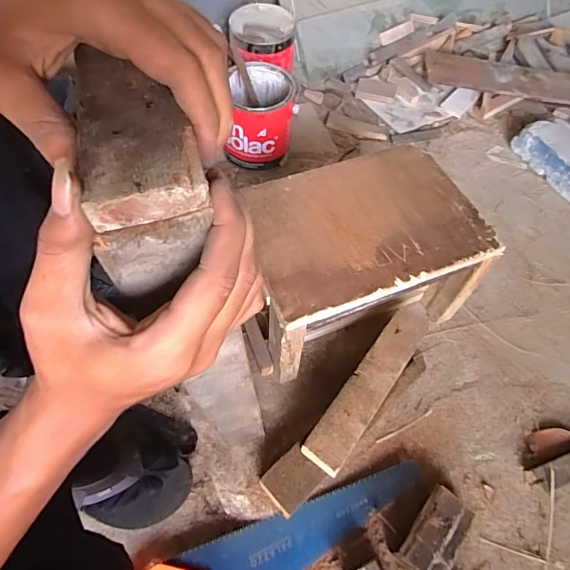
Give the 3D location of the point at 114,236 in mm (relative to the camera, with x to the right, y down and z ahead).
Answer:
(-73, -21, 183)

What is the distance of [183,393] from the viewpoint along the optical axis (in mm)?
689

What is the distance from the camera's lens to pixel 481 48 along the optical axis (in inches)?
47.05

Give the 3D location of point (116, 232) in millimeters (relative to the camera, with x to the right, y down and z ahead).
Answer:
(-72, -23, 182)

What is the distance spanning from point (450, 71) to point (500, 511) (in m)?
0.98

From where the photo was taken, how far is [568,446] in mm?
637

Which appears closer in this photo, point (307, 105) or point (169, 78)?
point (169, 78)

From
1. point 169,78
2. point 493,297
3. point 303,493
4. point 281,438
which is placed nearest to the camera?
point 169,78

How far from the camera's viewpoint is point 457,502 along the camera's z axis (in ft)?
1.89

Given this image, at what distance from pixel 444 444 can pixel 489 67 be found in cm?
95.3

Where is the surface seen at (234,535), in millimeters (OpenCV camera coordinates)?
(-68, 337, 585)

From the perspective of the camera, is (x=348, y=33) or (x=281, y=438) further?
(x=348, y=33)

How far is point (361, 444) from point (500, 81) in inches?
37.78

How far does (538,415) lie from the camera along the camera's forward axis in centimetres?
68.0

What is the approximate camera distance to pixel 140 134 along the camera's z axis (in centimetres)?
18.8

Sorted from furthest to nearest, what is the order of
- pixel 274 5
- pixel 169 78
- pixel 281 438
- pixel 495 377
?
1. pixel 274 5
2. pixel 495 377
3. pixel 281 438
4. pixel 169 78

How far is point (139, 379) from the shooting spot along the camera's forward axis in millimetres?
192

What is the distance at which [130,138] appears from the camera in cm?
18.6

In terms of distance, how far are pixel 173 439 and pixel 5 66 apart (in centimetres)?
56.9

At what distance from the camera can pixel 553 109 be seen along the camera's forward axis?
106.0 centimetres

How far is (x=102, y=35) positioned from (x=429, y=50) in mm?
1178

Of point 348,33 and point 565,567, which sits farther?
point 348,33

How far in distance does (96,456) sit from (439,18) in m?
1.30
